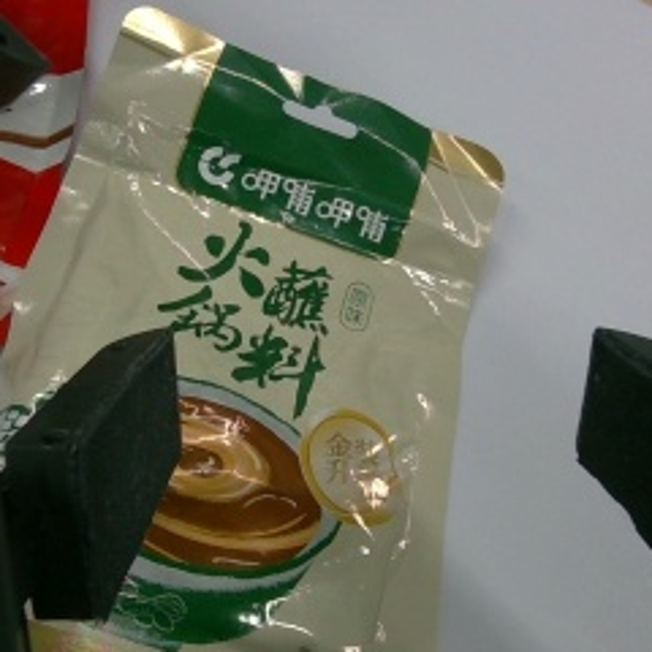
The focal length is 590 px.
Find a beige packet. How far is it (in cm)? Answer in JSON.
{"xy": [270, 224], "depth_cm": 18.3}
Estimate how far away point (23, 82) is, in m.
0.143
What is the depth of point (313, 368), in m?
0.160
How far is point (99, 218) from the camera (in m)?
0.166
